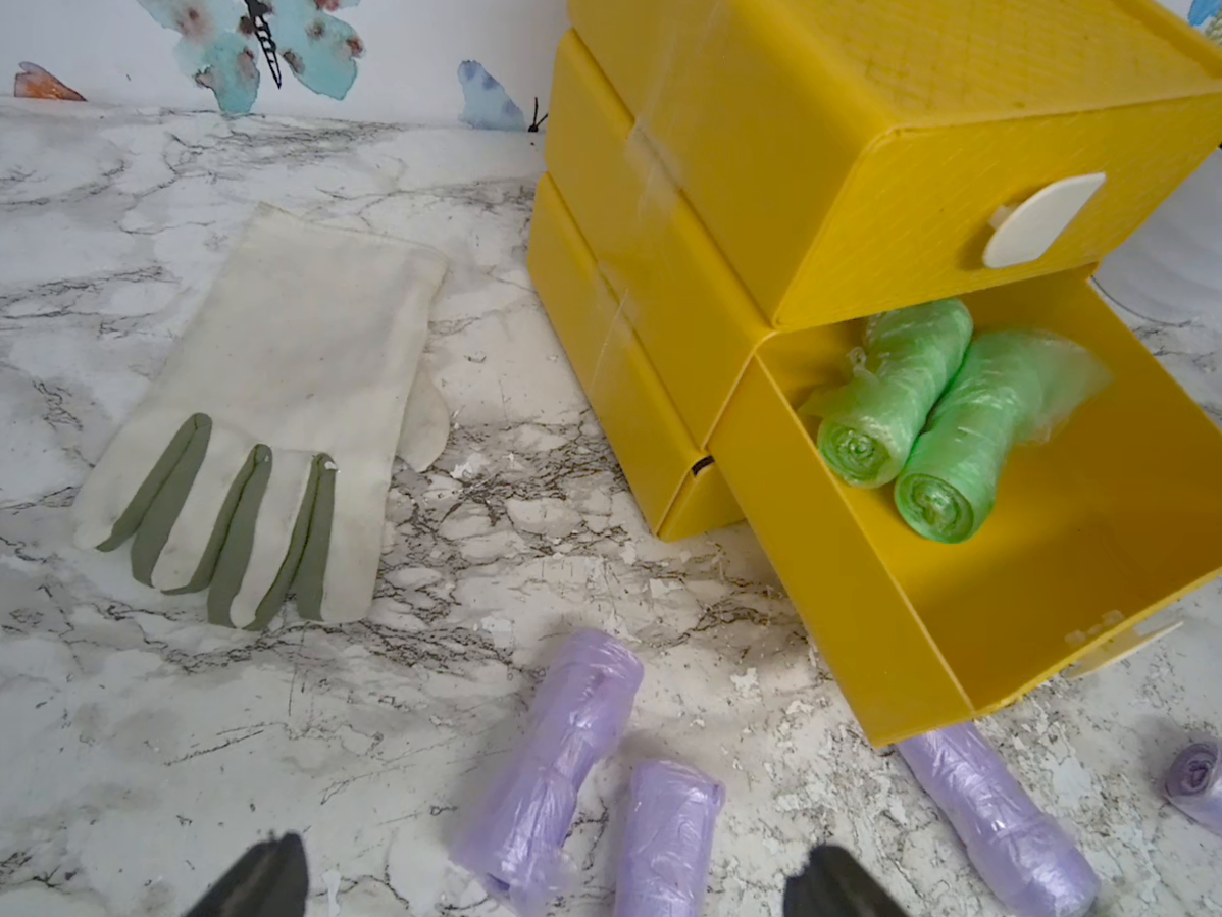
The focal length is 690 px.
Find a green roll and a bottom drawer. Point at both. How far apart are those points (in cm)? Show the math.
Green roll: at (914, 345), depth: about 30.2 cm
Bottom drawer: at (1132, 506), depth: about 32.0 cm
Offset across the image: about 13.0 cm
Depth offset = 32.0 - 30.2 = 1.8 cm
Distance = sqrt(offset across the image^2 + depth offset^2) = sqrt(13.0^2 + 1.8^2) = 13.1 cm
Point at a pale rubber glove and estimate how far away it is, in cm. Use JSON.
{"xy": [241, 472], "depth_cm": 34.8}
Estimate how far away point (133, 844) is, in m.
0.272
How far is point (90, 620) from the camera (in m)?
0.311
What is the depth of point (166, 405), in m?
0.364
